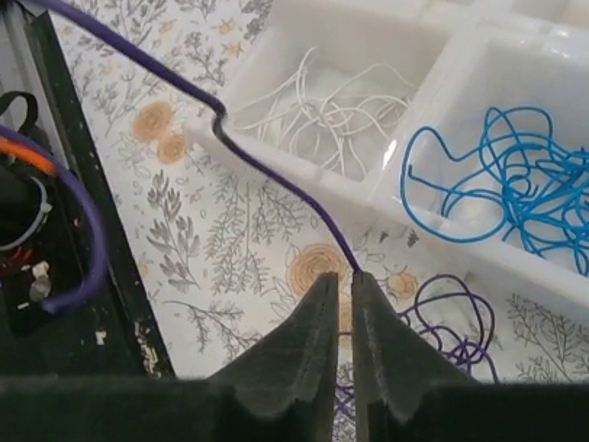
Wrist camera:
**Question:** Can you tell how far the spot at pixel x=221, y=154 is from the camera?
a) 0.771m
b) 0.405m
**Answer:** b

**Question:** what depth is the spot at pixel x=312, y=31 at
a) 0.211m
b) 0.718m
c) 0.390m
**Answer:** c

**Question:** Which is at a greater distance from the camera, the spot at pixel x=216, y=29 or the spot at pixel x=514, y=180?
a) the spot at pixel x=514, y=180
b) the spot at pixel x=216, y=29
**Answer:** b

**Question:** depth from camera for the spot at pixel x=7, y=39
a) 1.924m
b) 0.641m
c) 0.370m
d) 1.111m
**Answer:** b

